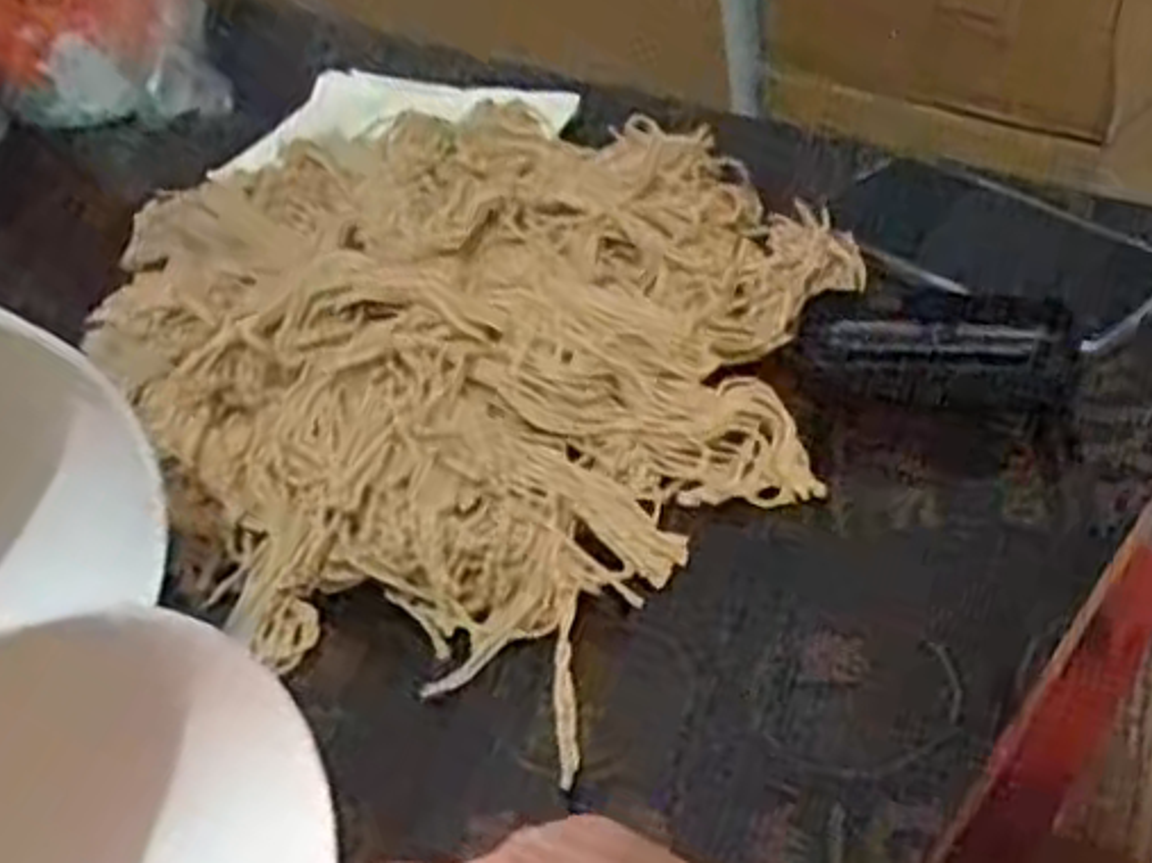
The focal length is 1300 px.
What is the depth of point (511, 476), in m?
0.50
